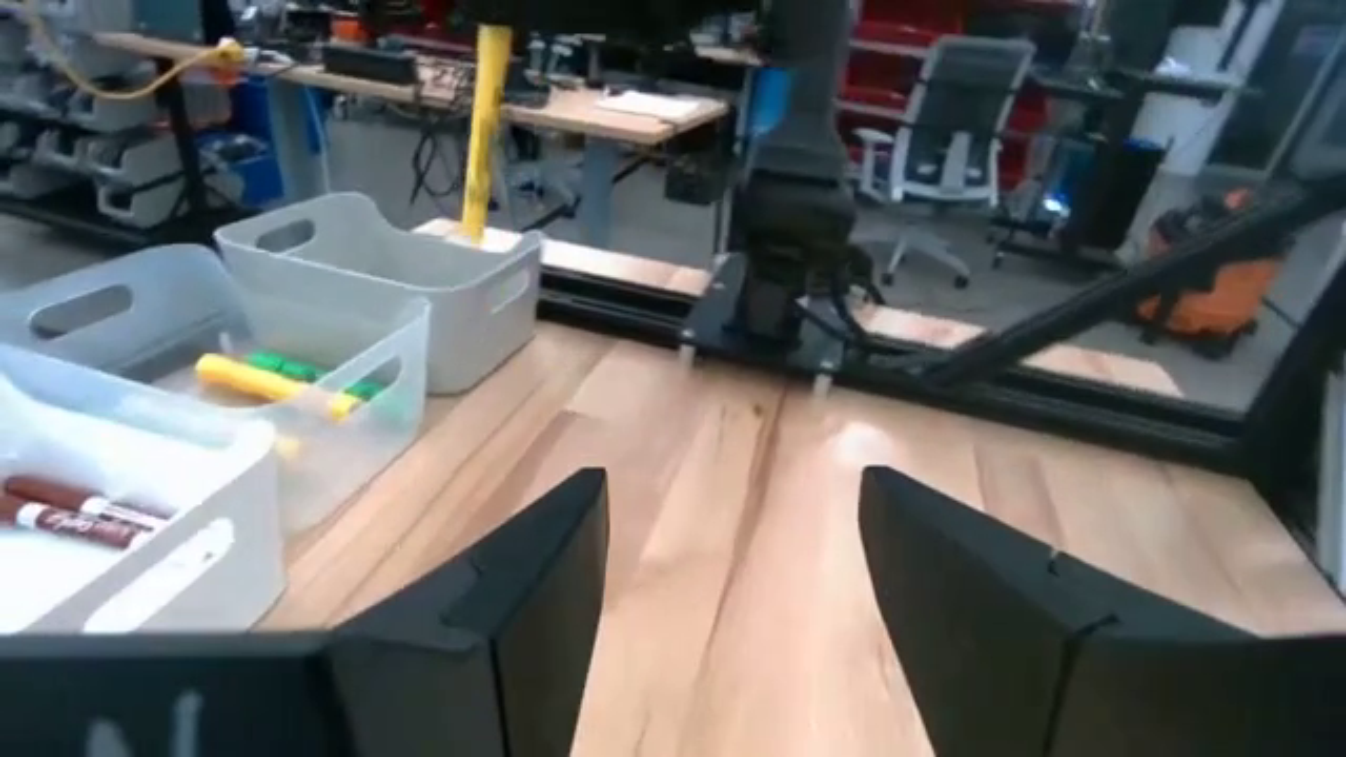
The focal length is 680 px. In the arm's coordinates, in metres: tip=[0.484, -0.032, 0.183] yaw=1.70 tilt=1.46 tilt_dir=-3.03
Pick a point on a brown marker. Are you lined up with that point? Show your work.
Brown marker: pixel (34, 516)
Spot straight below the gripper: below the picture
Gap right in the picture ~ -0.290 m
Gap up in the picture ~ 0.166 m
Picture right, in the arm's axes = (cos(yaw), sin(yaw)) = (cos(1.70), sin(1.70)) = (-0.129, 0.992)
Picture up, in the arm's axes = (-sin(yaw), cos(yaw)) = (-0.992, -0.129)
Move = gap right * picture right + gap up * picture up = -0.290 * (-0.129, 0.992) + 0.166 * (-0.992, -0.129) = (-0.127, -0.309) m
Goal = tip + move = (0.484, -0.032) + (-0.127, -0.309) = (0.357, -0.341) m
Distance to move = sqrt((-0.127)**2 + (-0.309)**2) = 0.334 m
Lined up (within 0.02 m)? 0.334 >= 0.02, so no
